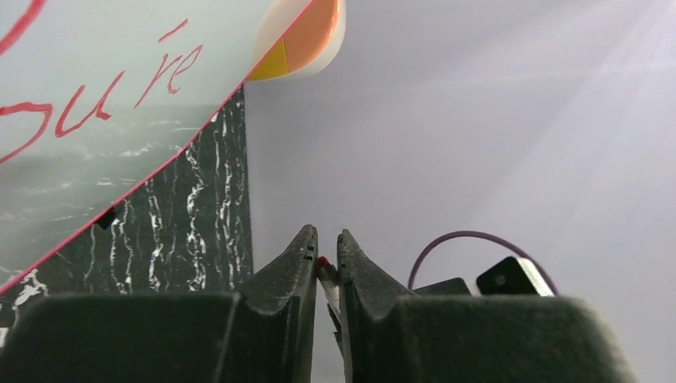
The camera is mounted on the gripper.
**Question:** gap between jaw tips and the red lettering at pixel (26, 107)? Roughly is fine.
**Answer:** About 11 cm

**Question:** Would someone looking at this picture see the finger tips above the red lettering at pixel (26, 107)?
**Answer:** No

